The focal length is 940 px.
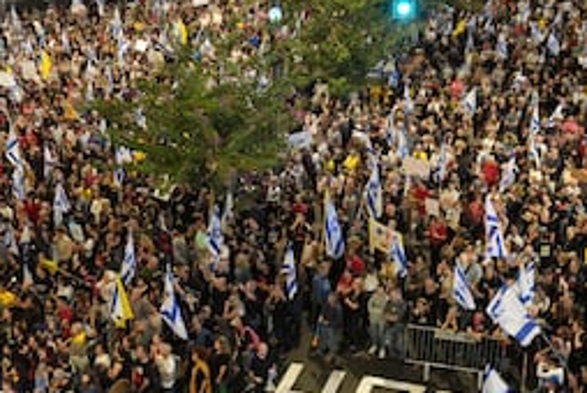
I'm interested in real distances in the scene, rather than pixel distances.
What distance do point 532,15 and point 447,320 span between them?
23.2 metres

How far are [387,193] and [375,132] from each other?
4752 millimetres

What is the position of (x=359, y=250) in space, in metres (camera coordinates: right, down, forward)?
(1.22, 1.01, 17.29)

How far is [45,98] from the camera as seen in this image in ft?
90.1

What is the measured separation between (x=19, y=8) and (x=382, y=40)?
24809 mm

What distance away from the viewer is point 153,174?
63.4ft

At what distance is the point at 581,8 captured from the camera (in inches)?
1473

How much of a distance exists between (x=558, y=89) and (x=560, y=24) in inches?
294

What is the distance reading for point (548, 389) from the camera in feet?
42.7

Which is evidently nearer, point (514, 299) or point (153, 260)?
point (514, 299)

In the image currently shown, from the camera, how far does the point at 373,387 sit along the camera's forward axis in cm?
1549

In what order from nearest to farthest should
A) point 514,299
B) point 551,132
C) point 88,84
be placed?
point 514,299
point 551,132
point 88,84

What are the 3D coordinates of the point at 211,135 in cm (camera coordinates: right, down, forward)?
(-164, -120, 1893)

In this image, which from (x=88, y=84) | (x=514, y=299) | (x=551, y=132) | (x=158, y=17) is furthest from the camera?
(x=158, y=17)

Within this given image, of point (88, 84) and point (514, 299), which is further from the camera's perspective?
point (88, 84)

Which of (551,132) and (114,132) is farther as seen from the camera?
(551,132)

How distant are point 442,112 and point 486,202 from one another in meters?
7.95

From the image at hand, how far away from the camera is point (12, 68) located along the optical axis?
30.3 metres

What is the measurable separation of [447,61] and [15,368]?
2185cm

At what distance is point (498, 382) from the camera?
1268cm

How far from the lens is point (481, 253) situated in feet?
55.0

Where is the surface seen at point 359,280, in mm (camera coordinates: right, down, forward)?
(1145, 1476, 16242)

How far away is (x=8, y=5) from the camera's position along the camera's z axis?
45.6m
